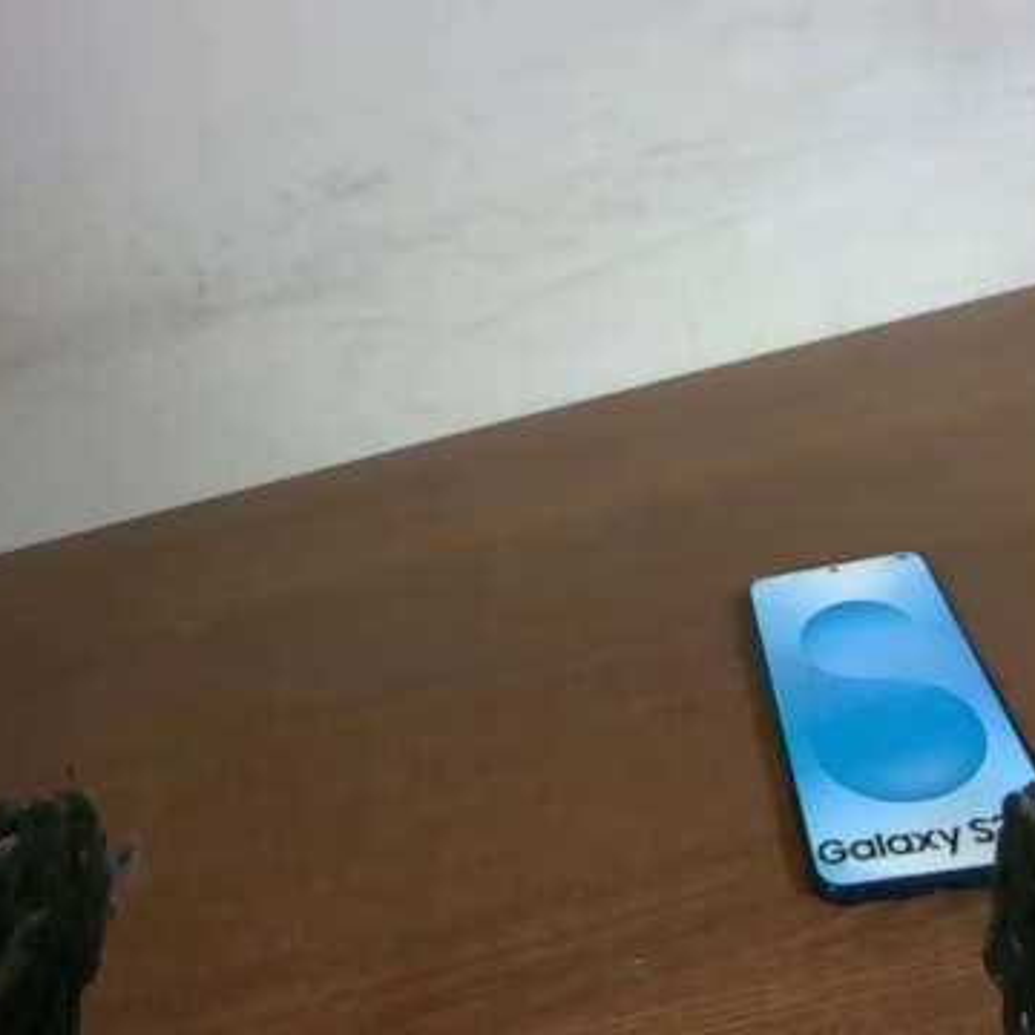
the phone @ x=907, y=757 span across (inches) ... 3
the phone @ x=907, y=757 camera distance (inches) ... 12
